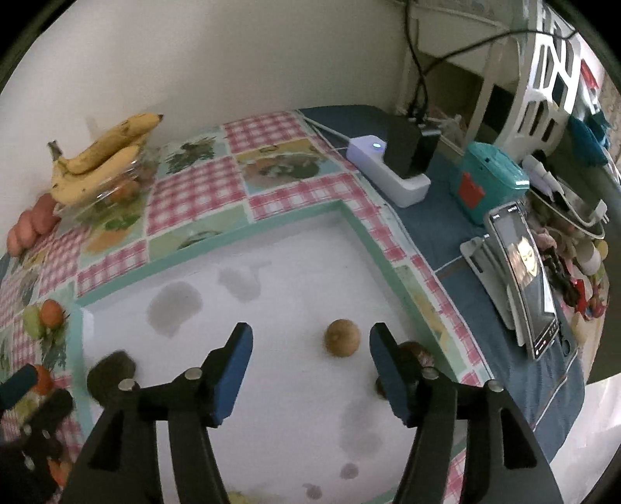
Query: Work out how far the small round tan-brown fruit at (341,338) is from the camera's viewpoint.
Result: 154 millimeters
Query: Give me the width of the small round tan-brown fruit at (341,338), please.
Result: 25 millimeters
